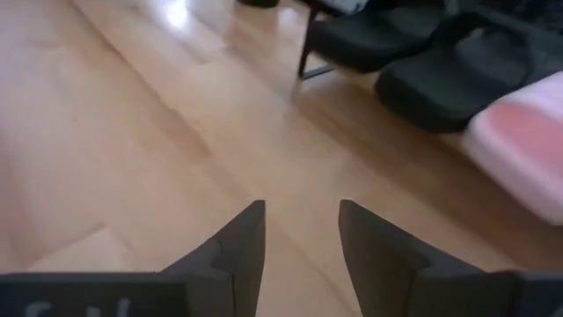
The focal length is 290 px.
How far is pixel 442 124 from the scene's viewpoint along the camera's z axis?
0.22 metres

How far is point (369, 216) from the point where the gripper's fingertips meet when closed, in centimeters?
2.7

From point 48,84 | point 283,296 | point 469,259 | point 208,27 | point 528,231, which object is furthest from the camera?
point 208,27

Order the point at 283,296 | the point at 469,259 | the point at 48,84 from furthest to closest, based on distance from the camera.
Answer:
1. the point at 48,84
2. the point at 469,259
3. the point at 283,296

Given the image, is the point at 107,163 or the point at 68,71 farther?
the point at 68,71

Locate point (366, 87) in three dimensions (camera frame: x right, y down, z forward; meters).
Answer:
(0.089, -0.074, 0.292)

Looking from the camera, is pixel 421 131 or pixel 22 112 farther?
pixel 421 131

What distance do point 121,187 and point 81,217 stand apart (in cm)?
3.1

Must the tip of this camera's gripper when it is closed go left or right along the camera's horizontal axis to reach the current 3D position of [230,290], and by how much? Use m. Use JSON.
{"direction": "left", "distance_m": 0.020}

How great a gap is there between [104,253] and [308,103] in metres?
0.24

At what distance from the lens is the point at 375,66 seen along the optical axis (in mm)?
279

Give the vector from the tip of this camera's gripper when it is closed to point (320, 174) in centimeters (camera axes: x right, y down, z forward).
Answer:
(2.5, -0.6, 13.6)

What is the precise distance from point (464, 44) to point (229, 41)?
0.30 meters

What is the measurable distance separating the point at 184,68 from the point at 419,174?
0.912ft

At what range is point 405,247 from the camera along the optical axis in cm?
6.8

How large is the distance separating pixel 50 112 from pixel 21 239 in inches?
5.03

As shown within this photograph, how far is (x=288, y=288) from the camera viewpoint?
6.82 inches

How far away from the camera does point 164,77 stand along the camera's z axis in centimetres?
31.2

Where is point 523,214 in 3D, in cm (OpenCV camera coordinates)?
(21.5, 4.8, 24.8)

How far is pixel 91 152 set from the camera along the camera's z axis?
0.732 ft

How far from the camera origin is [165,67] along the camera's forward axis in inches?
12.86

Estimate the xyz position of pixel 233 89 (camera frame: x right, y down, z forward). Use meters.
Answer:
(-0.051, -0.078, 0.317)

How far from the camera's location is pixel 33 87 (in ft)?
0.87

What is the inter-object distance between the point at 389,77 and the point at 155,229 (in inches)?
8.31

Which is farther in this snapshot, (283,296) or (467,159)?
(467,159)

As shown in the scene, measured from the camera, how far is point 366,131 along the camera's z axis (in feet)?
0.98

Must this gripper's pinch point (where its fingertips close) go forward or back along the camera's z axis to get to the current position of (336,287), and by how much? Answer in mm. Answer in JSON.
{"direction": "forward", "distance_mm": 69}
